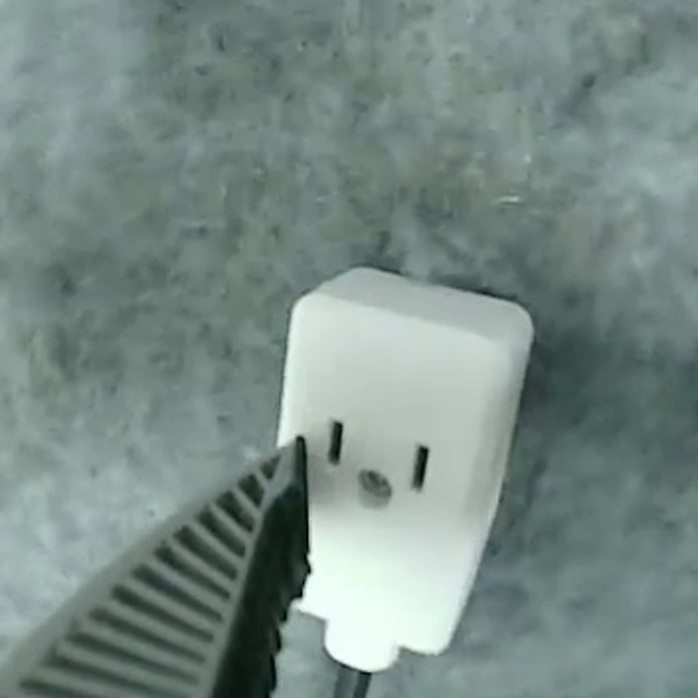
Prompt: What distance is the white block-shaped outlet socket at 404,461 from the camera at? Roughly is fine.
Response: Somewhere near 5 inches.

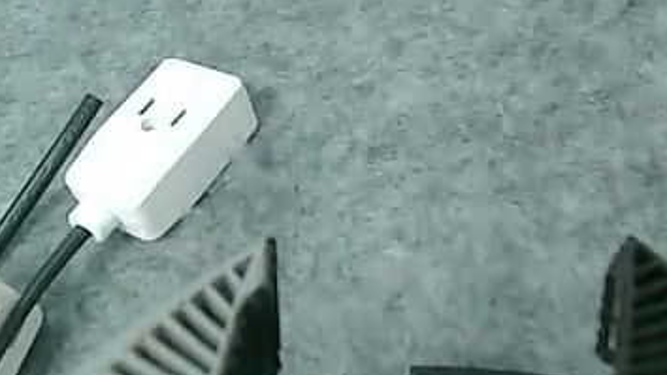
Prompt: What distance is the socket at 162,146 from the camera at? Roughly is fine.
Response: Somewhere near 9 inches.

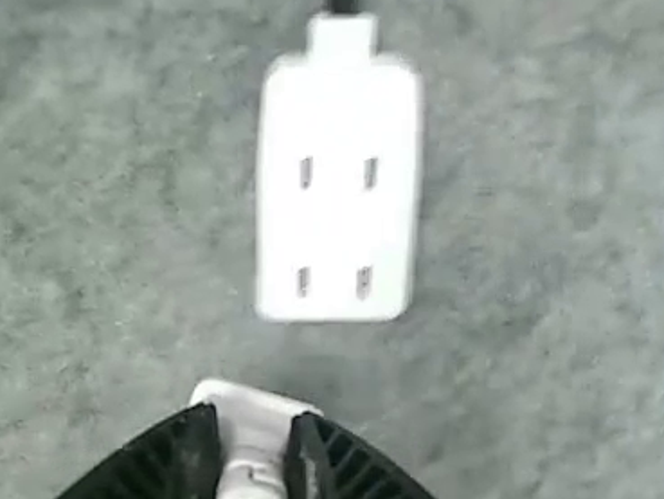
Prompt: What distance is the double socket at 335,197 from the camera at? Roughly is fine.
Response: Somewhere near 6 inches.

